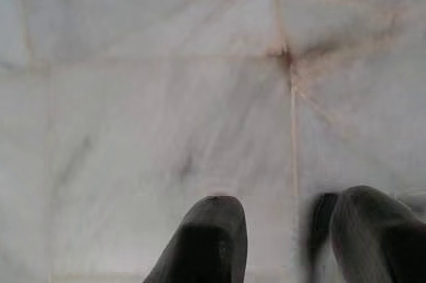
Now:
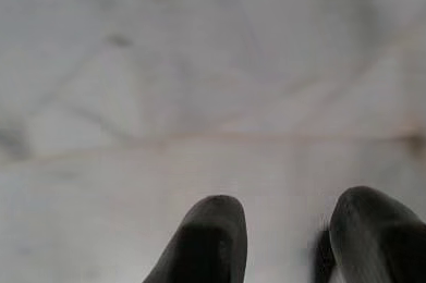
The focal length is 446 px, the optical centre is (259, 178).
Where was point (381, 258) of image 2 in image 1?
on the gripper
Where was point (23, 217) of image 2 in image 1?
out of view
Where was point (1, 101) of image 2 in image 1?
out of view
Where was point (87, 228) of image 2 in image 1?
out of view
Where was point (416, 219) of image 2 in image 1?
on the gripper
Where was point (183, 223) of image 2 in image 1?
on the gripper
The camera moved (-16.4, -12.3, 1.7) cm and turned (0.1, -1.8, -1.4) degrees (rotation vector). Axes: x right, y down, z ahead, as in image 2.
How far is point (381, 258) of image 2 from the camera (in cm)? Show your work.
In image 1: it moves with the camera, so can't triangulate
Depth ≈ 7.0 cm
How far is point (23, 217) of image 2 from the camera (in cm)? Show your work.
In image 1: out of view, so can't triangulate
Depth ≈ 73.6 cm
